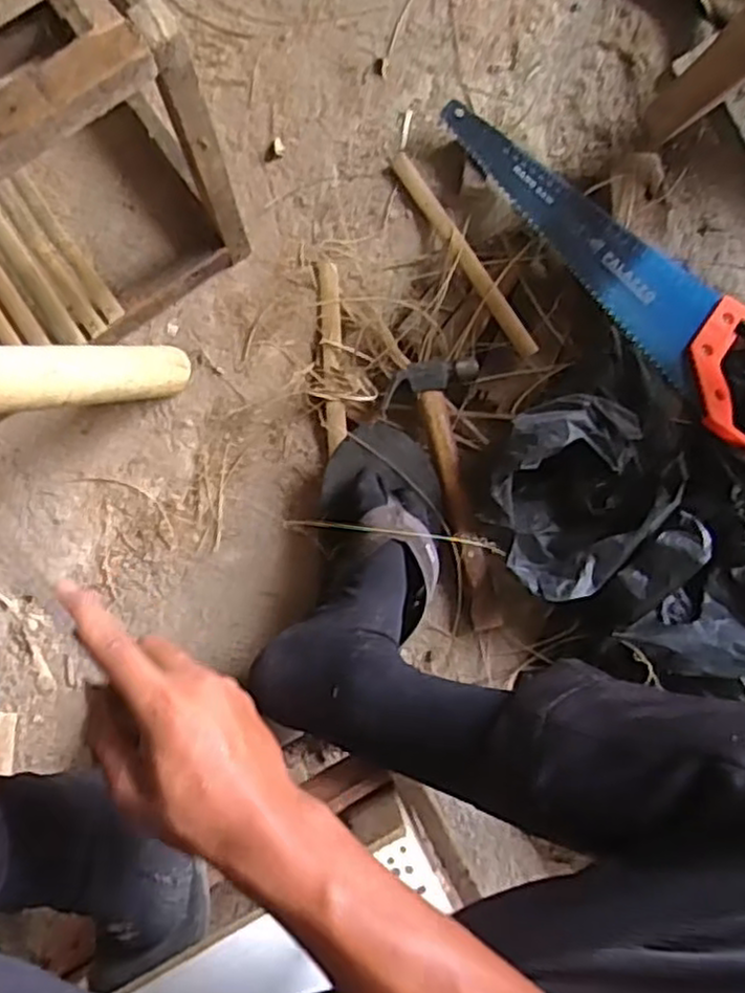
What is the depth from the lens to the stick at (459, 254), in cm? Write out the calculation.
Opposite edges: (394, 154), (532, 356)
Actual size across the line of sight ≈ 22.6 cm
Size in pixels = √((532 - 394)² + (356 - 154)²) = 245 px
Focal length ≈ 760 px
Distance = focal length · actual size / size in pixels = 760 · 22.6 / 245 = 70.1 cm
